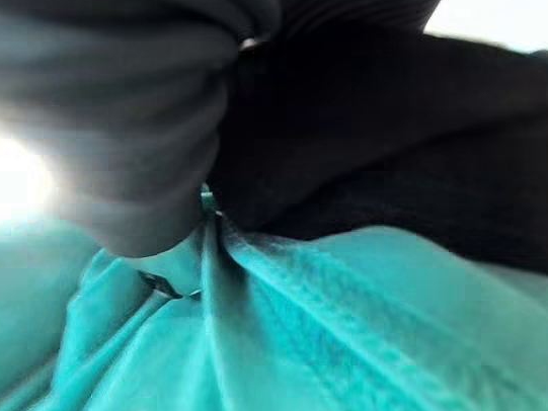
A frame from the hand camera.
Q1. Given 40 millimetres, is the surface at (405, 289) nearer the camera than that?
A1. no

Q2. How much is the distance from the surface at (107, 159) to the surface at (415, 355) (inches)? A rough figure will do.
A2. around 3 inches

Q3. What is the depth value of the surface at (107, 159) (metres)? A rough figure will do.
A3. around 0.06 metres

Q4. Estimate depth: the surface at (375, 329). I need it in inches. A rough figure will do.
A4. around 3 inches

